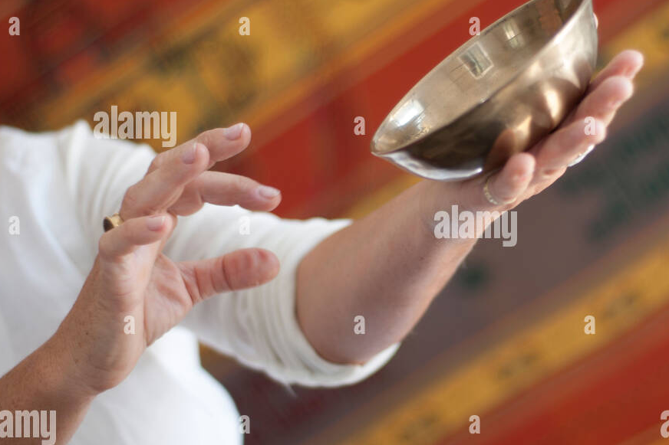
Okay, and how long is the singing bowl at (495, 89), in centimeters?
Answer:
About 14.5 centimeters.
